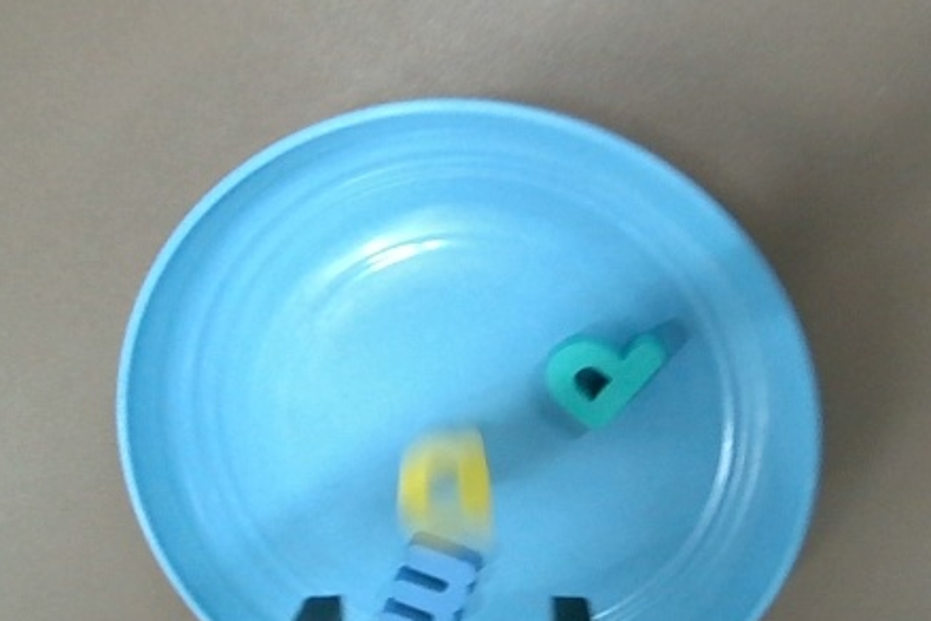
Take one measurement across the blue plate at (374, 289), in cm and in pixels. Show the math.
Real span ≈ 19.3 cm
Opposite edges: (149, 539), (783, 297)
Span in the image = √((783 - 149)² + (539 - 297)²) = 679 px
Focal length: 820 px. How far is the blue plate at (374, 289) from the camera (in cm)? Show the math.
Depth = focal length · real span / span in the image = 820 · 19.3 / 679 = 23.3 cm
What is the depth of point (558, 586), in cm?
25.9
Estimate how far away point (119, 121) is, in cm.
23.4
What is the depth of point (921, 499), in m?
0.249
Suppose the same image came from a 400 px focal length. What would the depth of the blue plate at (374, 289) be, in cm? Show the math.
Depth = focal length · real span / span in the image = 400 · 19.3 / 679 = 11.4 cm
